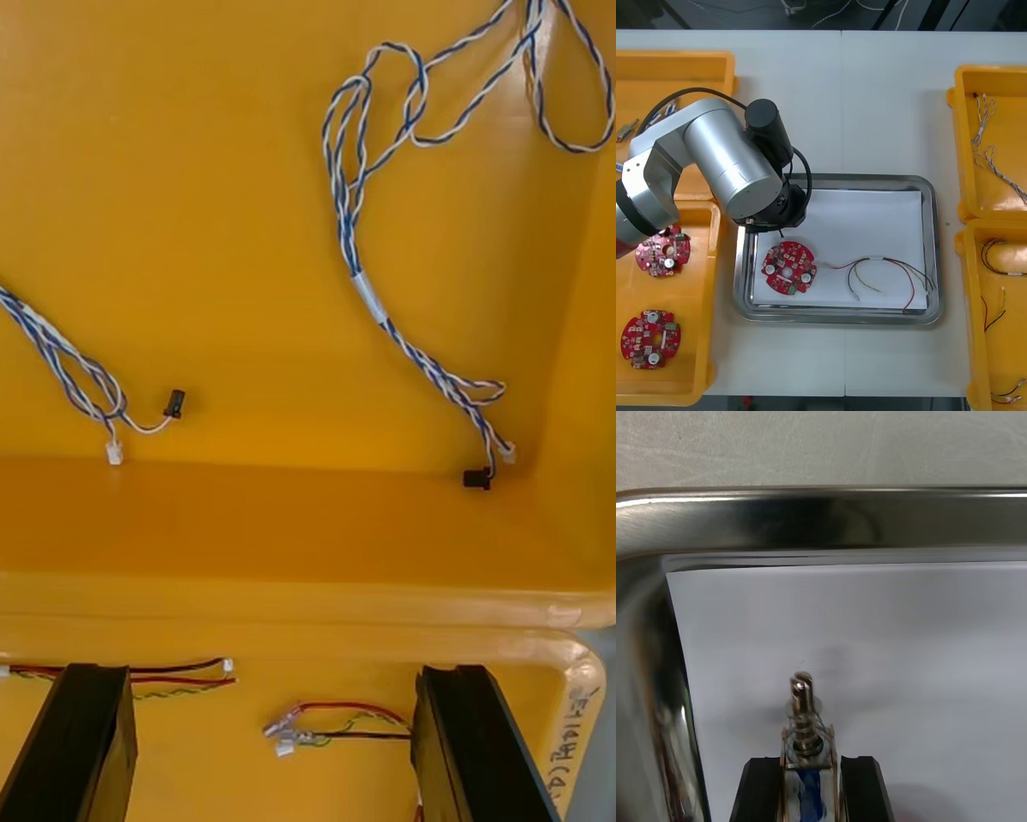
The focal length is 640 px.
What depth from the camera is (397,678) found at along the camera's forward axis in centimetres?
30.1

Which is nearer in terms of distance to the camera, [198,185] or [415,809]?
[198,185]

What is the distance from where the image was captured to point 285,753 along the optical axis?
12.23 inches

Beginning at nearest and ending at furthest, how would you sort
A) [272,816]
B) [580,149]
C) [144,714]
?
[580,149], [144,714], [272,816]

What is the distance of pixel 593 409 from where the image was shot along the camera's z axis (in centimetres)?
22.4

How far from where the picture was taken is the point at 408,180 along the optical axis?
0.214 meters

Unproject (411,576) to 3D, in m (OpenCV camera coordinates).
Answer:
(0.032, 0.052, 0.206)

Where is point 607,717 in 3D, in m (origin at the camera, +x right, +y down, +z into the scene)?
(0.146, 0.150, 0.326)

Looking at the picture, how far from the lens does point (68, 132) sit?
0.197 metres

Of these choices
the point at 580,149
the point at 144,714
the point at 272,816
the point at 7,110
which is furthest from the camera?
the point at 272,816

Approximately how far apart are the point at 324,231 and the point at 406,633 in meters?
0.135

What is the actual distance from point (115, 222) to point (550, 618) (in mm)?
192

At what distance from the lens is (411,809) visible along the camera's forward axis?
33.6 centimetres

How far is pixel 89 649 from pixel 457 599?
116 mm

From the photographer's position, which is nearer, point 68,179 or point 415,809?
point 68,179

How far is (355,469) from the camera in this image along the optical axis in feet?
0.840

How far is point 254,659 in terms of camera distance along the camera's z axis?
28.9cm

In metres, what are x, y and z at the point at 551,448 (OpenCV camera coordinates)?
(0.094, 0.014, 0.251)

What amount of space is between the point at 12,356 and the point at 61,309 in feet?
0.086

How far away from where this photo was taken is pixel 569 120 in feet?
0.694

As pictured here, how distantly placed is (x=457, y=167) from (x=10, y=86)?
0.483 ft

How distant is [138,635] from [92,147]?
0.156 m

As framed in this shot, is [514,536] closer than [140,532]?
No
